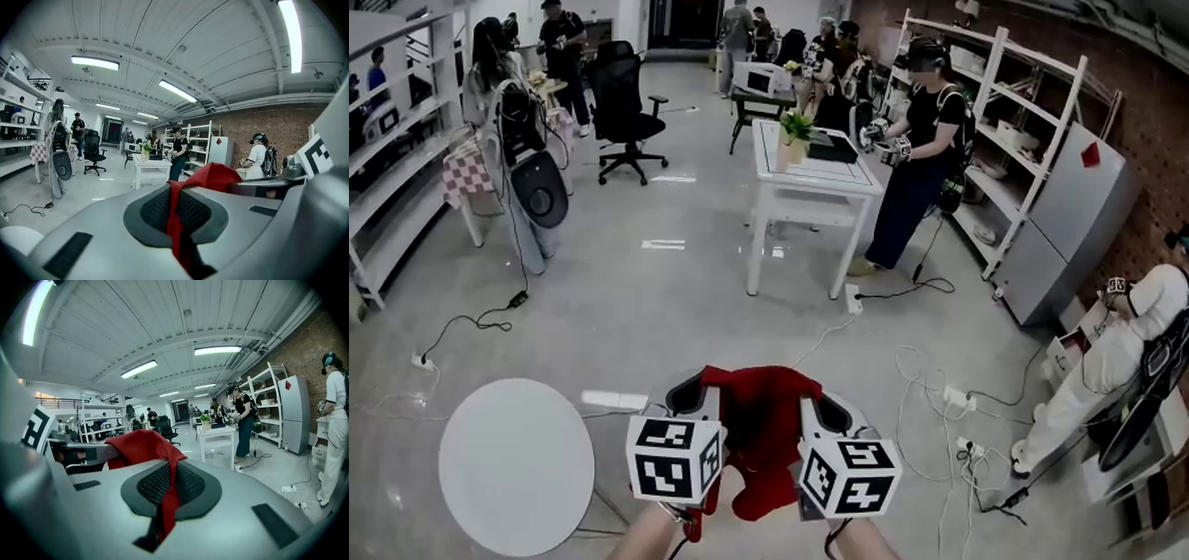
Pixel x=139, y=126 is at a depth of 17.3ft.
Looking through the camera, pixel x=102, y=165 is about 7.3ft away.
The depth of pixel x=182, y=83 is 7.0ft.
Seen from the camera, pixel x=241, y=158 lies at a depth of 6.8ft.
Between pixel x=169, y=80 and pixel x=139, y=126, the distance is 12.7ft.
